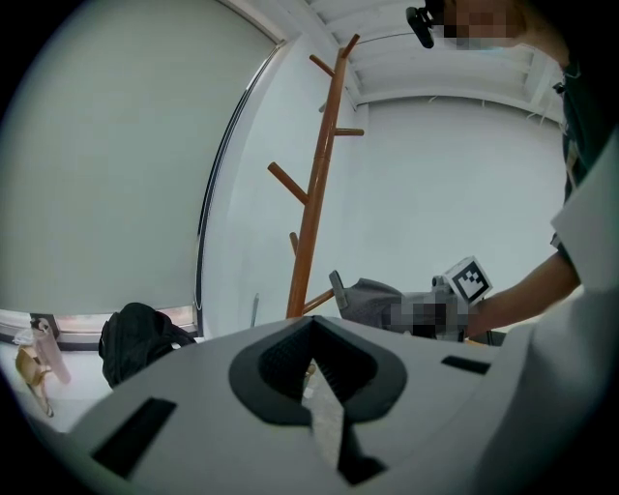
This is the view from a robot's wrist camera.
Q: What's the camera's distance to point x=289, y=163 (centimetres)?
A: I'd say 65.0 centimetres.
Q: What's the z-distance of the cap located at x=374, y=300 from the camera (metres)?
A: I'd estimate 0.253 metres.
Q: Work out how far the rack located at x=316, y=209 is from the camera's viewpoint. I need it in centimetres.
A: That's 24.1 centimetres.
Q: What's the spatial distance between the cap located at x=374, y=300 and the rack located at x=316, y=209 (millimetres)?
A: About 199 millimetres.
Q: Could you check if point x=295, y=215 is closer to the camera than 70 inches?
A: yes
